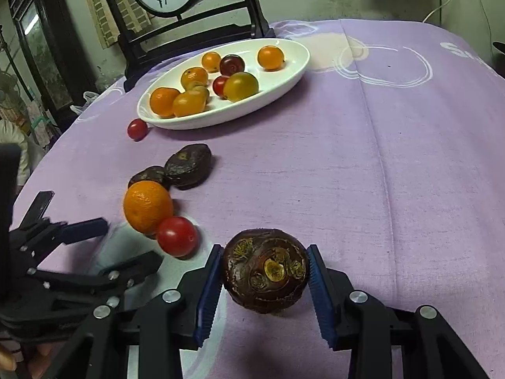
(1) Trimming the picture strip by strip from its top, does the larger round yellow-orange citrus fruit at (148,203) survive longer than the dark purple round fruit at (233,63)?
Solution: yes
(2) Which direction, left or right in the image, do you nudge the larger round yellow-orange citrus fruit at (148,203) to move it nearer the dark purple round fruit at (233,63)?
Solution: right
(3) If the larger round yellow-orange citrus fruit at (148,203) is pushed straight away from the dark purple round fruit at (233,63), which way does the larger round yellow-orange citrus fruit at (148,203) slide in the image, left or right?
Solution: left
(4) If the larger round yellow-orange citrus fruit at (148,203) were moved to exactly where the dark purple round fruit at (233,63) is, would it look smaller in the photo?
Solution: yes
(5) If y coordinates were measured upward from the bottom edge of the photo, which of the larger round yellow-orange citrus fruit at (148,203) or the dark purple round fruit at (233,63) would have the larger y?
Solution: the dark purple round fruit
